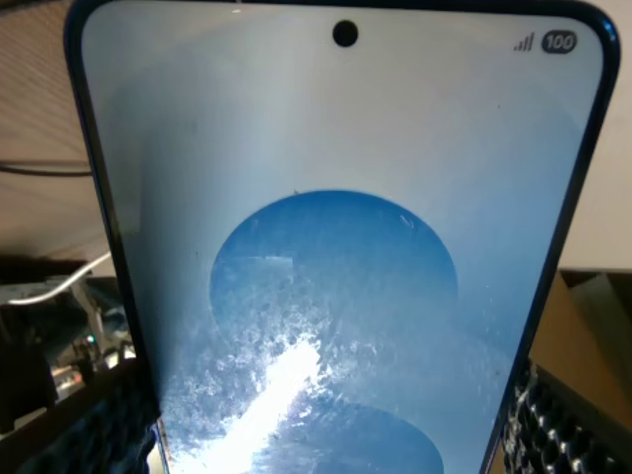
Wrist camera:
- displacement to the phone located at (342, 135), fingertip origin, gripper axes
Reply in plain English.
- The phone located at (342, 135) is 0.1 inches to the right, 2.2 inches up and 0.2 inches back.
